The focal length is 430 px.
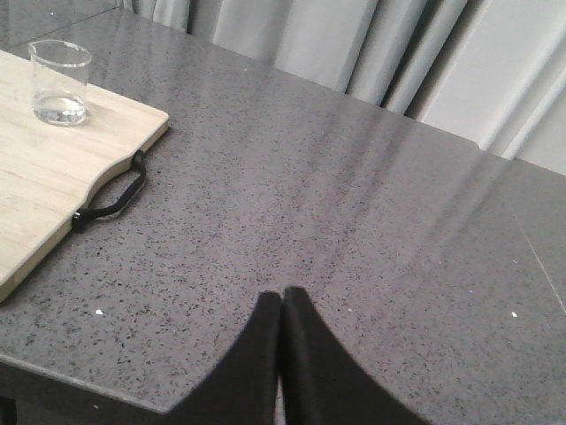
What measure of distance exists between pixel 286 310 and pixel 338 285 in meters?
0.278

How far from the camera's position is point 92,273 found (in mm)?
300

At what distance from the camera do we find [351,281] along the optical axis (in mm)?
380

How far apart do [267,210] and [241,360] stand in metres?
0.344

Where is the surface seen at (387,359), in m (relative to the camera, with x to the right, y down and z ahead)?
(0.075, 0.116, 0.325)

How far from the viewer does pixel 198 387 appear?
72mm

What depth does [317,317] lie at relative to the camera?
0.319ft

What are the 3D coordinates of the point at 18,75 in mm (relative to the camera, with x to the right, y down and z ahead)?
(-269, -127, 437)

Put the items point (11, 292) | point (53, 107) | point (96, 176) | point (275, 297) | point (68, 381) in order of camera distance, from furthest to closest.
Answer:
point (53, 107) → point (96, 176) → point (11, 292) → point (68, 381) → point (275, 297)

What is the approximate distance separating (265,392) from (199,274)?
27.0 cm

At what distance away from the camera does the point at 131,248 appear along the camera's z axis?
32.9 centimetres

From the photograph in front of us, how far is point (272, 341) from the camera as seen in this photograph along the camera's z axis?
0.086 meters

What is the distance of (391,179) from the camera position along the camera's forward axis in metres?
0.562

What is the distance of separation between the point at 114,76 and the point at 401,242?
39.5 cm

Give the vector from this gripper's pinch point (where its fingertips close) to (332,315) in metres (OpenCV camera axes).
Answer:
(0.035, 0.057, 0.223)

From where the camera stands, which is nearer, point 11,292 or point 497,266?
point 11,292

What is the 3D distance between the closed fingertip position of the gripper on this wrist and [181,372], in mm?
176

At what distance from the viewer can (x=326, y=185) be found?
497 mm

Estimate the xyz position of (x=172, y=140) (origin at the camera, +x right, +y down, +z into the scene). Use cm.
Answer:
(-12.2, -6.7, 46.7)

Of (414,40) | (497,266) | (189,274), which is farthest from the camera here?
(414,40)

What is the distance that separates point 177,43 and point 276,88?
17.4 centimetres

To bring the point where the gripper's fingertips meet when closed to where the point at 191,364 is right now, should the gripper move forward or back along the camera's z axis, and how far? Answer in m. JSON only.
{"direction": "forward", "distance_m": 0.154}

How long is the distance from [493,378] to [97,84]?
1.638ft

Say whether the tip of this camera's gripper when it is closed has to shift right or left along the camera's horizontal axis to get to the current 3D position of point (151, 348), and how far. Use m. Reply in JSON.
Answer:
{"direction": "left", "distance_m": 0.084}

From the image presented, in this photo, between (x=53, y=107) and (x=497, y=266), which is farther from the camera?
(x=497, y=266)

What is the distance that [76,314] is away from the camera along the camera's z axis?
0.272m
